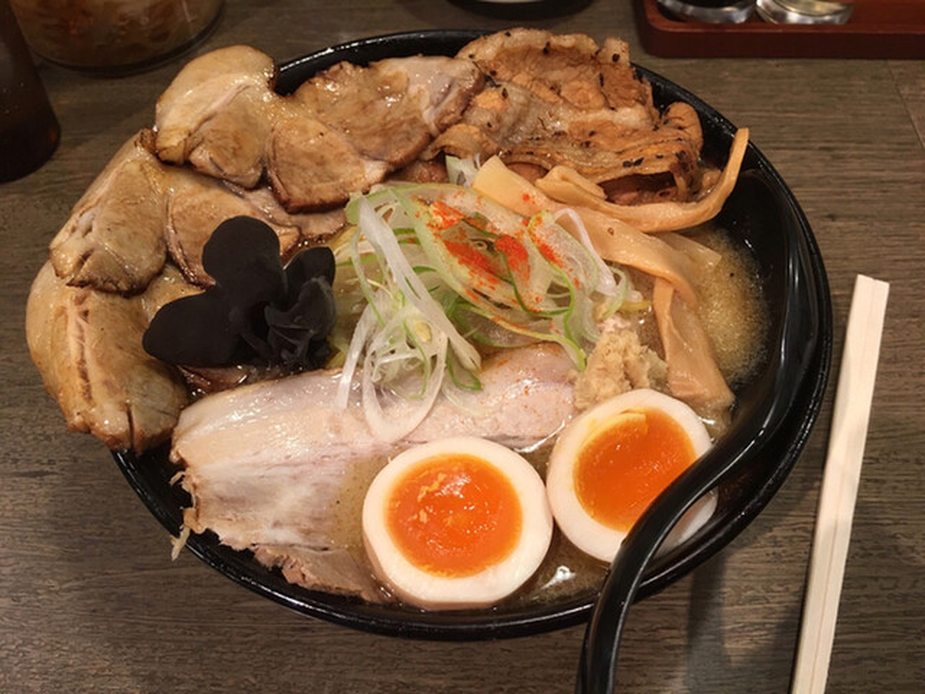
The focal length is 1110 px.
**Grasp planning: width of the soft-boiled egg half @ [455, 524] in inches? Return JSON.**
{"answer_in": 1.8}

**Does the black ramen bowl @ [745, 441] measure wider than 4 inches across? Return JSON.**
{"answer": true}

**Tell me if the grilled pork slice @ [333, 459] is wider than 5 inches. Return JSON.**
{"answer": false}

